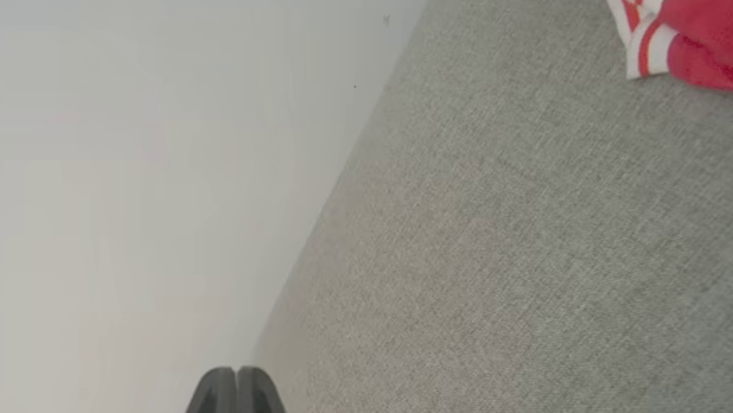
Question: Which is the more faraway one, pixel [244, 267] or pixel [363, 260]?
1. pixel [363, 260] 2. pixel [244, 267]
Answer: 2

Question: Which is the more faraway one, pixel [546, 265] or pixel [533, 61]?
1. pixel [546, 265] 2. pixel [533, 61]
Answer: 2

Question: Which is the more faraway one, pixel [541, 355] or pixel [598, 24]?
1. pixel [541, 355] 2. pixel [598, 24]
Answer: 2

